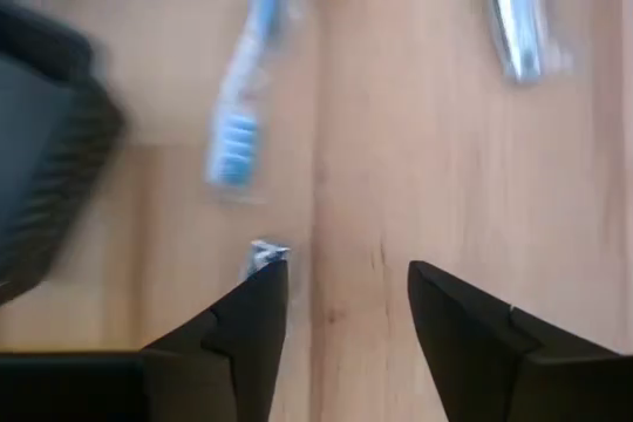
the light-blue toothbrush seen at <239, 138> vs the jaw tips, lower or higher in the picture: higher
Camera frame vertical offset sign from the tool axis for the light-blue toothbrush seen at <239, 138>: up
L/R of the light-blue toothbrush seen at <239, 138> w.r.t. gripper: left
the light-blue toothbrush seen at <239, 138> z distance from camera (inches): 6
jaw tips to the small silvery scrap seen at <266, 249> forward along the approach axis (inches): 2
